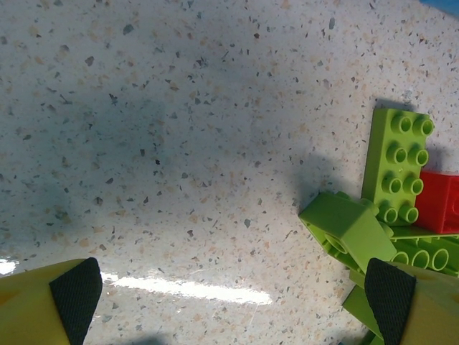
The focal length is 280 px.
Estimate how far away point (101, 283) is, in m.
0.096
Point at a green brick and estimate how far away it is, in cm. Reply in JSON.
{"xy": [397, 154], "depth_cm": 15.0}
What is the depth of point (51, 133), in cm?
10.2
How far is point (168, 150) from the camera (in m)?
0.118
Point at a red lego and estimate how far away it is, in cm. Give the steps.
Location: (437, 204)
Endpoints: (437, 172), (437, 232)
Apparent span = 232 - 172 = 60 px
Physical span ≈ 3.2 cm
Depth = focal length × physical span / apparent span = 280 × 3.2 / 60 = 14.9 cm
